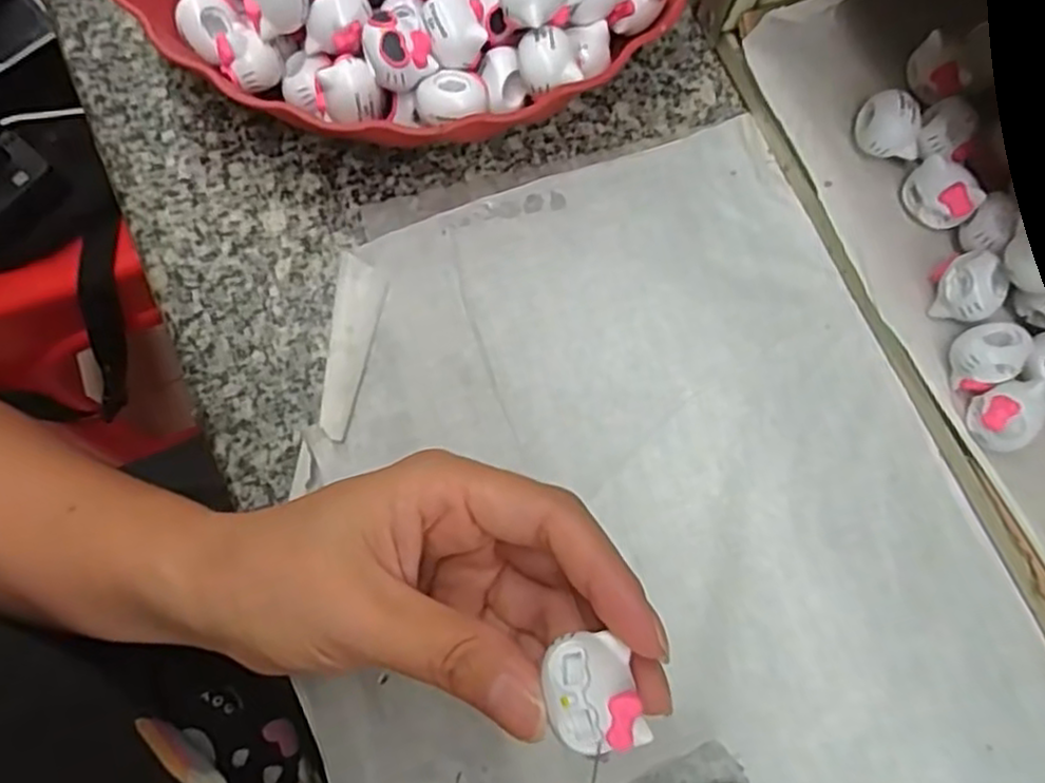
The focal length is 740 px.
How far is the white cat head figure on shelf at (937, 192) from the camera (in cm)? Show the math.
Edges: (914, 168), (966, 220)
Real size ~ 2.7 cm
Size in pixels = sqrt((966 - 914)**2 + (220 - 168)**2) = 74 px
Distance = focal length * real size / size in pixels = 740 * 2.7 / 74 = 27.0 cm
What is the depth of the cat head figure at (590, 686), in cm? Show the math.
Edges: (578, 631), (610, 753)
Real size ~ 2.7 cm
Size in pixels = sqrt((610 - 578)**2 + (753 - 631)**2) = 126 px
Distance = focal length * real size / size in pixels = 740 * 2.7 / 126 = 15.9 cm
